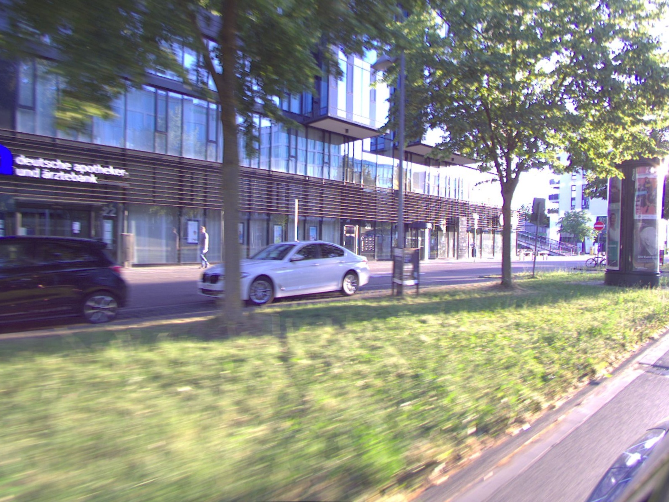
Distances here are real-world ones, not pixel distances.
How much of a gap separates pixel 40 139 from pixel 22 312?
1207 cm

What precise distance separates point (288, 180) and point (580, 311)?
17370 mm

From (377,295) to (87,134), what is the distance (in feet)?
24.0

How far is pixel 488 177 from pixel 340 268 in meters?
6.11

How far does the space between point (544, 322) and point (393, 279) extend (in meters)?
4.00

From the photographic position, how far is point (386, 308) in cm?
873

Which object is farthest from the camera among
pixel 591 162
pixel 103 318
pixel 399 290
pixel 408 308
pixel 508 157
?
pixel 508 157

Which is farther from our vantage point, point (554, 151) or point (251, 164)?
point (251, 164)

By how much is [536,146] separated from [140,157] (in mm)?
15529

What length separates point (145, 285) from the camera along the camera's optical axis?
40.3ft

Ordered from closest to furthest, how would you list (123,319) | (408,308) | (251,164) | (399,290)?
(123,319), (408,308), (399,290), (251,164)

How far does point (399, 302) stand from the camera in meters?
9.78

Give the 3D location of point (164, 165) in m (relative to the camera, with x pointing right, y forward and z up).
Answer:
(-8.00, 18.93, 3.86)

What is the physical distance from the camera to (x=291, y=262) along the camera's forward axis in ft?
32.4

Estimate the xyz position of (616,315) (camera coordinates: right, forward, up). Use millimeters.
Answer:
(4818, 7546, -1068)

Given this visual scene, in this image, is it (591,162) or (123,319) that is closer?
(123,319)

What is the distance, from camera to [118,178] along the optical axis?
57.4ft

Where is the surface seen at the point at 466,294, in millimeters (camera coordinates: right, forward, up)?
(3500, 11392, -1121)

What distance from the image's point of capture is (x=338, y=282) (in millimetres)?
10963

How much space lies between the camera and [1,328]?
6.27 meters

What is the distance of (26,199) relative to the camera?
45.7ft

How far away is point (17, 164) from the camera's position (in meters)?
14.6

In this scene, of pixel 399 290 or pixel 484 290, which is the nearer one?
pixel 399 290
